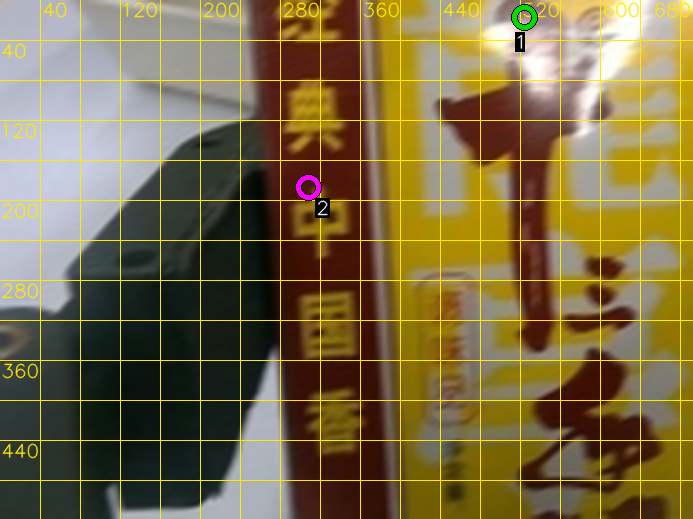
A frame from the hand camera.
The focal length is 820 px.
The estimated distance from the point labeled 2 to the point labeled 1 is 2.8 cm.
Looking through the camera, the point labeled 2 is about 8.6 cm away.
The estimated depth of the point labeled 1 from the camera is 8.2 cm.
